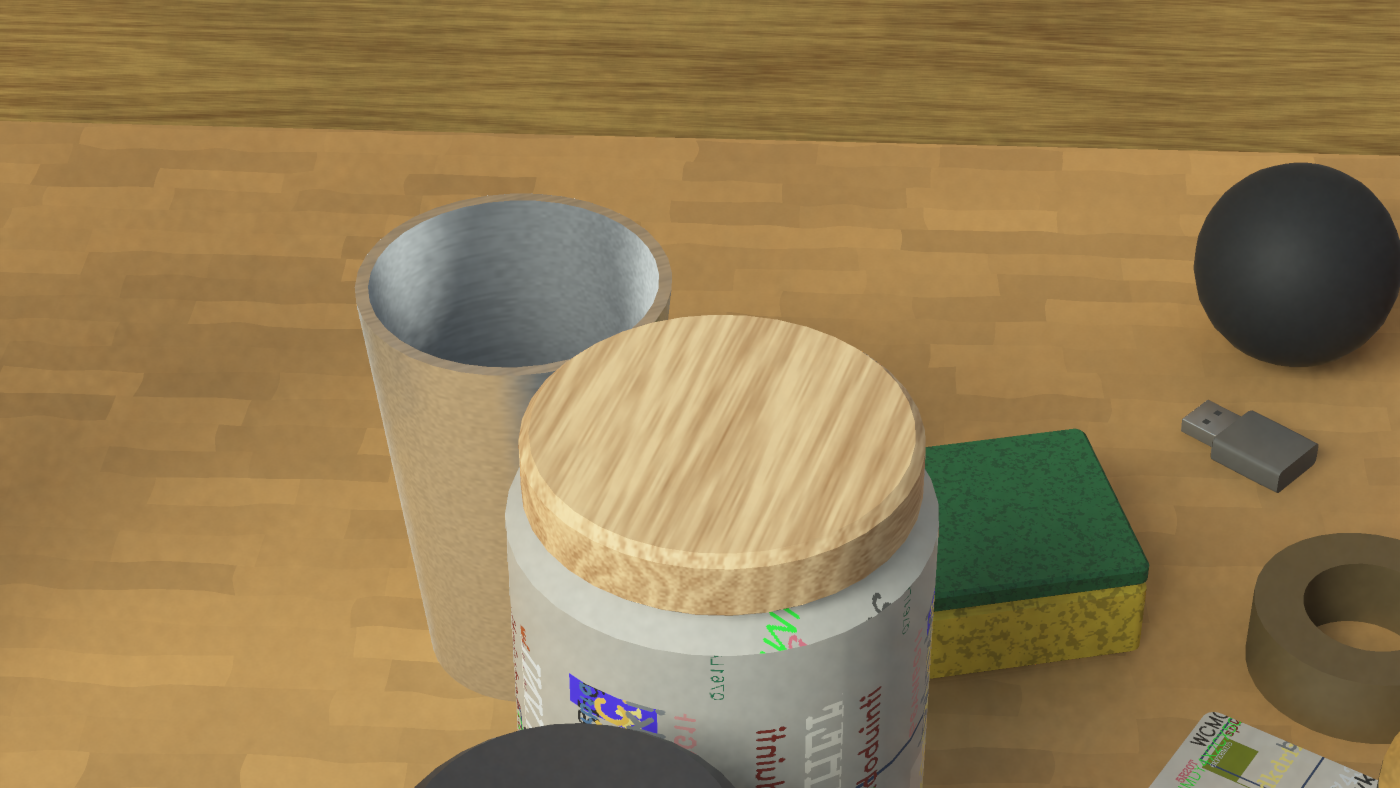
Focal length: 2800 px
Measured from the camera, the closer of the ball seen at [1298, 264] and the jar seen at [729, 552] is the jar.
Seen from the camera, the plug seen at [1251, 444] lies at a depth of 74.7 cm.
When point [583, 397] and point [211, 344] are compared by distance to the camera, the closer is point [583, 397].
The distance between the camera and point [794, 582] comes out to 50.7 cm.
Measured in 3D, the distance from point [211, 344] to the jar seen at [729, 552] is 33.0 cm.
The distance from point [1221, 645] to the plug seen at [1251, 444] is 7.3 cm.
From the lens, point [1221, 645] is about 69.5 cm away.
